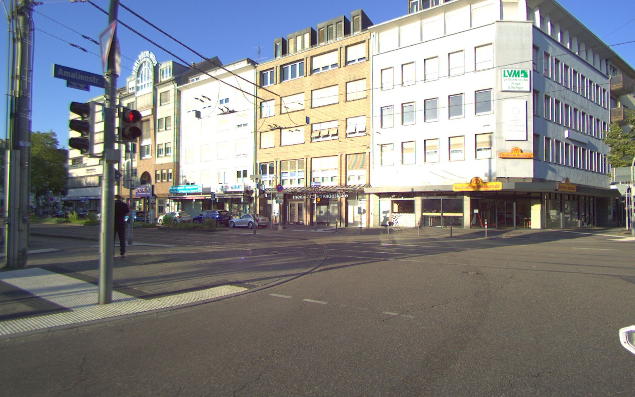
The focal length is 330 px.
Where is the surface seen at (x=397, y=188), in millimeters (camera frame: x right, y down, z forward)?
(6260, -955, 26432)

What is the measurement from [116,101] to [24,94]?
15.9ft

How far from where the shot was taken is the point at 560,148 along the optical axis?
26.0 metres

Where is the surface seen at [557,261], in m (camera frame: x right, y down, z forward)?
(6.31, 1.55, 8.63)

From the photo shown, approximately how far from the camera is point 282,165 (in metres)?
33.0

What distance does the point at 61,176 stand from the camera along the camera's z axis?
67106mm

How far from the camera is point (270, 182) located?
33870 mm

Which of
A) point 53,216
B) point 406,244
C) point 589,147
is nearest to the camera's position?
point 406,244

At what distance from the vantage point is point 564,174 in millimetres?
21901

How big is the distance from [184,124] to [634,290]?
4357 cm

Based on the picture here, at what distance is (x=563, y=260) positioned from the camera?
8.98m

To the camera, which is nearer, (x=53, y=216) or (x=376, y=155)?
(x=376, y=155)

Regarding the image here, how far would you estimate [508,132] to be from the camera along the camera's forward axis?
73.9ft

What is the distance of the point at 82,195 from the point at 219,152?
94.0 feet

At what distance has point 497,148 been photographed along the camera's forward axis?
892 inches

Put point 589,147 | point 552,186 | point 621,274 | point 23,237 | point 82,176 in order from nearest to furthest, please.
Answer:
point 621,274, point 23,237, point 552,186, point 589,147, point 82,176

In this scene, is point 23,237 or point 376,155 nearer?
point 23,237

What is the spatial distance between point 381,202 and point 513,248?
52.1 ft

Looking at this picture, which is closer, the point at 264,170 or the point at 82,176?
the point at 264,170

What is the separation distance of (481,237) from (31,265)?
57.0 ft

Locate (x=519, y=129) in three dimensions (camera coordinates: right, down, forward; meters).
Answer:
(13.83, -4.73, 22.58)

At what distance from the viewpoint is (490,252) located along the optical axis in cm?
1015

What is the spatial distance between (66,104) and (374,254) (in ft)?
26.0
